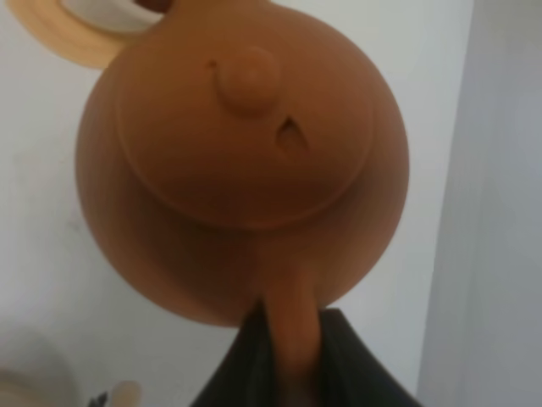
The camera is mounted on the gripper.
What is the distance between the camera and the spot at 487,227? Answer: Looks like 41.5 cm.
Need depth of the spot at 430,132 from the camera. Answer: About 35.2 cm.
How far does the spot at 87,348 lie from the point of view of this shot? Answer: Around 20.0 cm.
